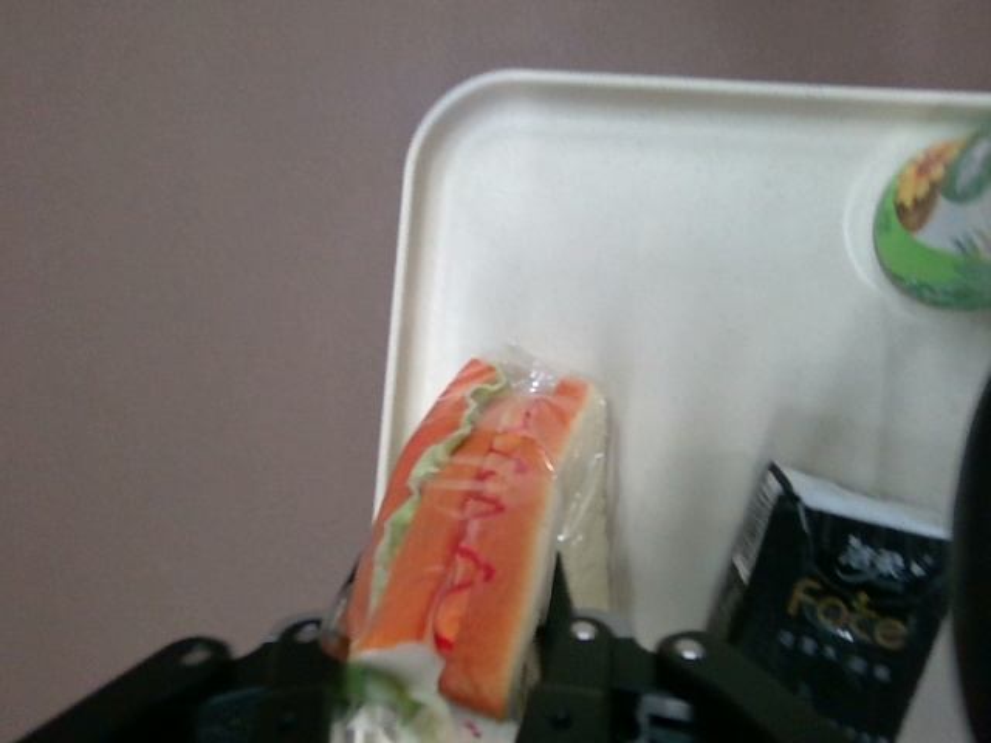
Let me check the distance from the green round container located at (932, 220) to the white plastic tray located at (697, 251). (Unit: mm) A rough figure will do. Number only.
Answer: 62
